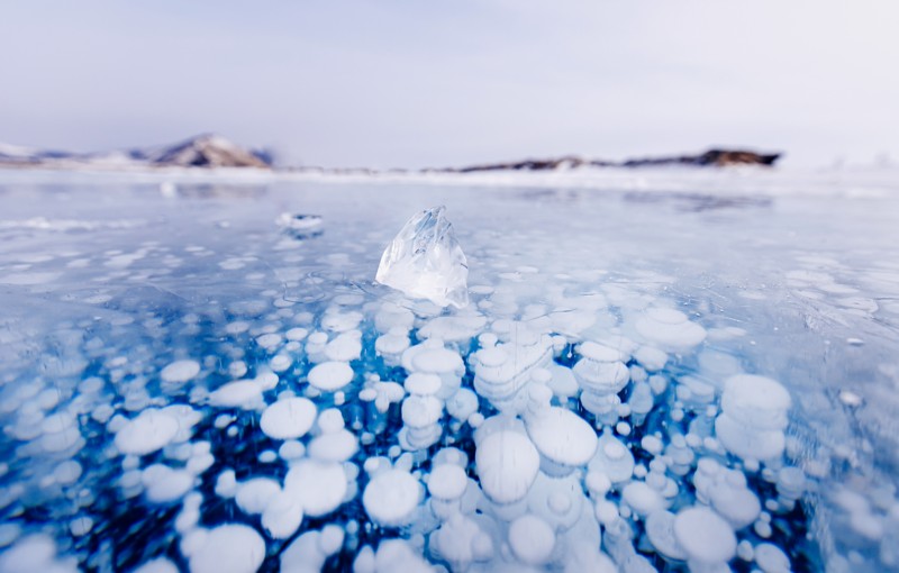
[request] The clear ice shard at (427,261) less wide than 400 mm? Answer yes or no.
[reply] Yes
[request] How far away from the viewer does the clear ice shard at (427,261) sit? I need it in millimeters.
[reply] 981 mm
